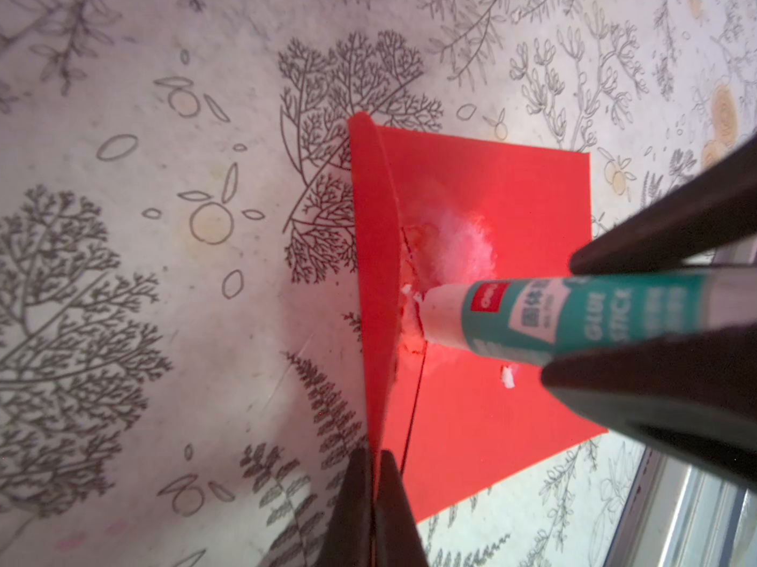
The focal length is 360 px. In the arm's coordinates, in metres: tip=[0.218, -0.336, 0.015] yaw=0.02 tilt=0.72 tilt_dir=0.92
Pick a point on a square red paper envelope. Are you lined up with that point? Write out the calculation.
Square red paper envelope: pixel (464, 430)
Spot straight below the gripper: (375, 455)
Gap right in the image ≈ 0.031 m
Gap up in the image ≈ 0.001 m
Image right, in the arm's axes = (cos(yaw), sin(yaw)) = (cos(0.02), sin(0.02)) = (1.000, 0.020)
Image up, in the arm's axes = (-sin(yaw), cos(yaw)) = (-0.020, 1.000)
Move = gap right · image right + gap up · image up = 0.031 · (1.000, 0.020) + 0.001 · (-0.020, 1.000) = (0.031, 0.002) m
Goal = tip + move = (0.218, -0.336) + (0.031, 0.002) = (0.249, -0.334) m
Distance to move = √(0.031² + 0.002²) = 0.031 m
Lined up (within 0.02 m)? 0.031 ≥ 0.02, so no
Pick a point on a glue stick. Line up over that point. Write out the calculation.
Glue stick: pixel (521, 320)
Spot straight below the gripper: (375, 455)
Gap right in the image ≈ 0.011 m
Gap up in the image ≈ 0.037 m
Image right, in the arm's axes = (cos(yaw), sin(yaw)) = (cos(0.02), sin(0.02)) = (1.000, 0.020)
Image up, in the arm's axes = (-sin(yaw), cos(yaw)) = (-0.020, 1.000)
Move = gap right · image right + gap up · image up = 0.011 · (1.000, 0.020) + 0.037 · (-0.020, 1.000) = (0.010, 0.037) m
Goal = tip + move = (0.218, -0.336) + (0.010, 0.037) = (0.228, -0.299) m
Distance to move = √(0.010² + 0.037²) = 0.038 m
Lined up to begin with (within 0.02 m)? 0.038 ≥ 0.02, so no
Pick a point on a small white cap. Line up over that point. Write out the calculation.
Small white cap: pixel (443, 301)
Spot straight below the gripper: (375, 455)
Gap right in the image ≈ 0.012 m
Gap up in the image ≈ 0.039 m
Image right, in the arm's axes = (cos(yaw), sin(yaw)) = (cos(0.02), sin(0.02)) = (1.000, 0.020)
Image up, in the arm's axes = (-sin(yaw), cos(yaw)) = (-0.020, 1.000)
Move = gap right · image right + gap up · image up = 0.012 · (1.000, 0.020) + 0.039 · (-0.020, 1.000) = (0.011, 0.039) m
Goal = tip + move = (0.218, -0.336) + (0.011, 0.039) = (0.229, -0.297) m
Distance to move = √(0.011² + 0.039²) = 0.041 m
Lined up to begin with (within 0.02 m)? 0.041 ≥ 0.02, so no
